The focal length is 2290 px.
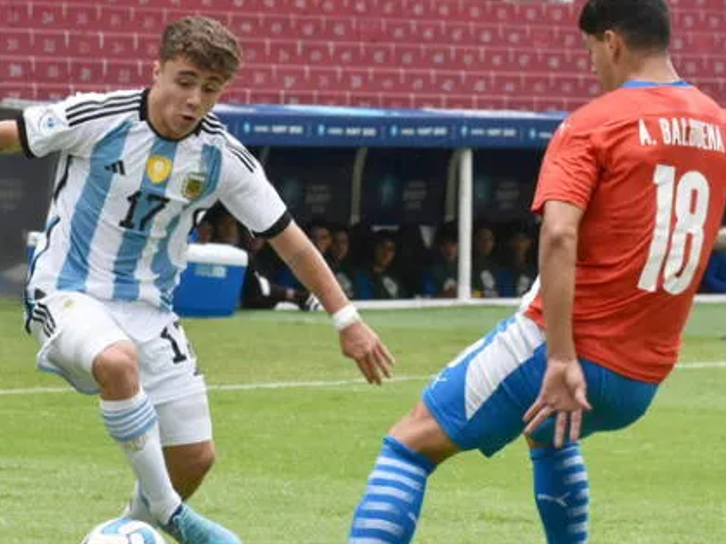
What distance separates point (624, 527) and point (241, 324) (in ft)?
38.0

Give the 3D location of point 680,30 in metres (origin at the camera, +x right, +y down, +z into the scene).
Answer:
(4.76, -3.63, 34.25)

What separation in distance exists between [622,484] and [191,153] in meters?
3.63

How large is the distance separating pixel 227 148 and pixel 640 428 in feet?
19.0

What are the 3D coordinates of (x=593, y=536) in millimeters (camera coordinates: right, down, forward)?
(886, 1016, 8767)

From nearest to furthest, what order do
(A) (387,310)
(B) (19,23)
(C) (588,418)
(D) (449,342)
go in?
(C) (588,418)
(D) (449,342)
(A) (387,310)
(B) (19,23)

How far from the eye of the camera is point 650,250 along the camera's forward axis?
20.0ft

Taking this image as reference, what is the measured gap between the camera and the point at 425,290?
25.0 m

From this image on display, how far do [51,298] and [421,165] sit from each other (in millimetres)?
18372

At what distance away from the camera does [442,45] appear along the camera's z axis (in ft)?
102

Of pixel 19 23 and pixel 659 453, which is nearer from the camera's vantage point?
pixel 659 453

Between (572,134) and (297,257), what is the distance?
182 cm

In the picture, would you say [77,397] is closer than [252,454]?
No

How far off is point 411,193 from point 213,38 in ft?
61.1

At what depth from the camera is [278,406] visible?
13930 millimetres

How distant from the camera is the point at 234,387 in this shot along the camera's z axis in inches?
594

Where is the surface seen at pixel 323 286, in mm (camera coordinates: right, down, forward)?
(-131, 49, 7531)

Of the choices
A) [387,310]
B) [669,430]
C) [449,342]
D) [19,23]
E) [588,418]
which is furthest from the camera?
[19,23]

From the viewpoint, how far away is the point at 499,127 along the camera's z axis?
2385 cm

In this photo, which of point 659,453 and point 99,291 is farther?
point 659,453

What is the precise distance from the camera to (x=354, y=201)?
25622 mm

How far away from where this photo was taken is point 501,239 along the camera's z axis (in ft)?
84.0

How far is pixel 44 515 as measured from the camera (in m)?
9.08
